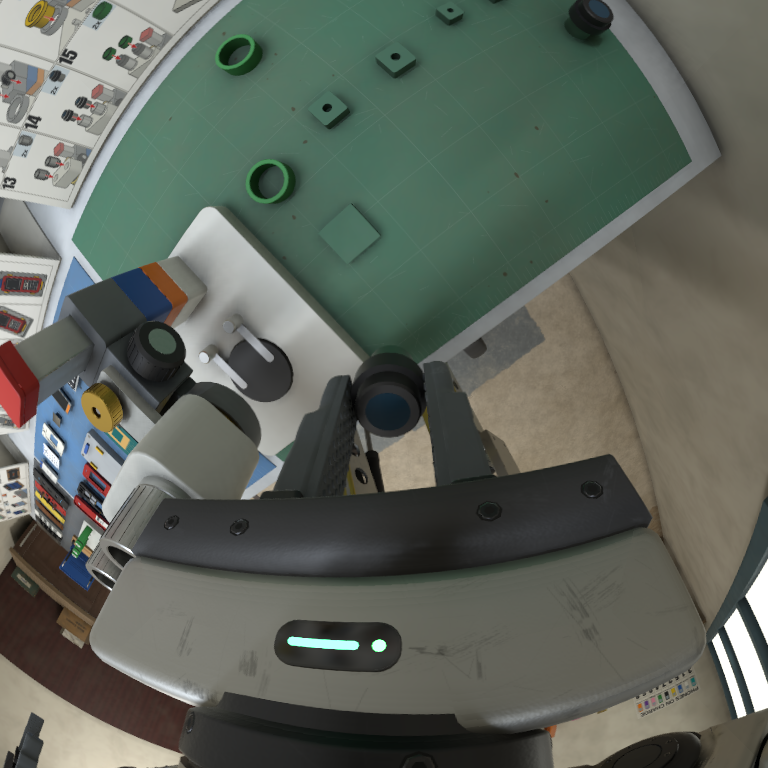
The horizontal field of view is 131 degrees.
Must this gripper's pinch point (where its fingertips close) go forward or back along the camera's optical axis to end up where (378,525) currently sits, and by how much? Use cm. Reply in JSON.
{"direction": "back", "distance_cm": 9.4}

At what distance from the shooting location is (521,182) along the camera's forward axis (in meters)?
0.21

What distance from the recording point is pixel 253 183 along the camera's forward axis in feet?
0.70

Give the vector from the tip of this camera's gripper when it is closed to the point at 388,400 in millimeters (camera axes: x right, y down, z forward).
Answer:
(-1, 5, -21)

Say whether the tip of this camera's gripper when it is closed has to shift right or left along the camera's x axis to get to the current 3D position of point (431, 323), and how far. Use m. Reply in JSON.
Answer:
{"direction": "right", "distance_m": 0.036}

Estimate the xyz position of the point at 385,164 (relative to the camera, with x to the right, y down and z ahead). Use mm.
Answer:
(1, -163, 214)

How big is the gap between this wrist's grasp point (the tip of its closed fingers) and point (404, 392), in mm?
24

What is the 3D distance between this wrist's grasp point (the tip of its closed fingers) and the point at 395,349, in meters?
0.02

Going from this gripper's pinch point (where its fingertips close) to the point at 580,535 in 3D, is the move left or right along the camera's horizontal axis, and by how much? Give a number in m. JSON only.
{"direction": "right", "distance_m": 0.030}

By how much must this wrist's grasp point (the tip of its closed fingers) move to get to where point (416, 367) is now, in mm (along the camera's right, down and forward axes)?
(11, -9, -10)

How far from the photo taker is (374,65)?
0.17m

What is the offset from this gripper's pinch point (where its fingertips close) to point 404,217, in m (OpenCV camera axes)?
(0.013, -0.127, 0.080)

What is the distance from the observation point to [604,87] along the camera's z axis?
0.517ft

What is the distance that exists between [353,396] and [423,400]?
30 millimetres

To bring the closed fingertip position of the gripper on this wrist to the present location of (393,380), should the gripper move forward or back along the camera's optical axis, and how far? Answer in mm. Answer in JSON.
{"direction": "back", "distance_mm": 23}

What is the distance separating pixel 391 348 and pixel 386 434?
45mm

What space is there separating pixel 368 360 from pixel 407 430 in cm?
3.4

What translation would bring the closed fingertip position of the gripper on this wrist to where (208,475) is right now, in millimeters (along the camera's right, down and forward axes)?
(-77, 37, -27)

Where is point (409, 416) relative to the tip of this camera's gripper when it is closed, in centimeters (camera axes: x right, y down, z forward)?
(0.8, 1.1, -1.8)

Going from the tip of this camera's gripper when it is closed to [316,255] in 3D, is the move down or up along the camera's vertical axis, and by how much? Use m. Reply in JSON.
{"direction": "up", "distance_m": 0.103}
